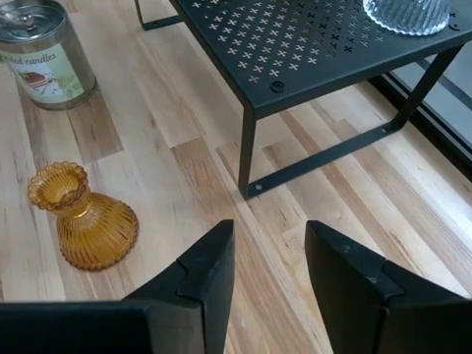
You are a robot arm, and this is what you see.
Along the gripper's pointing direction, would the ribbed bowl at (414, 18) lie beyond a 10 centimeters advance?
yes
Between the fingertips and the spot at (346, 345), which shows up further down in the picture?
the spot at (346, 345)
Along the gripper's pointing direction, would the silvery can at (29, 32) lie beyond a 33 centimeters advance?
no
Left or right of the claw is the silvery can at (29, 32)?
left
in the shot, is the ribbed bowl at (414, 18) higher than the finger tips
yes
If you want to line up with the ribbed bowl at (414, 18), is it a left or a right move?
right
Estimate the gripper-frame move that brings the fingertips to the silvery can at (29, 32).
21.6 centimeters to the left; 8.0 centimeters up; 23.3 centimeters forward
